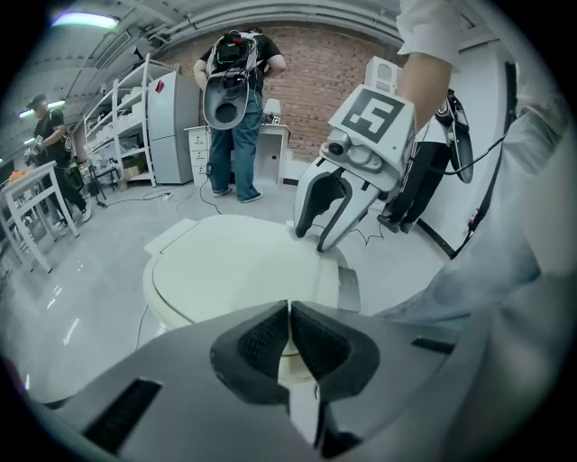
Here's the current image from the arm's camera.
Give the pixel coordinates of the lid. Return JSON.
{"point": [240, 266]}
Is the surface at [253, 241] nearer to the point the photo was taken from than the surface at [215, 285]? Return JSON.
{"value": false}
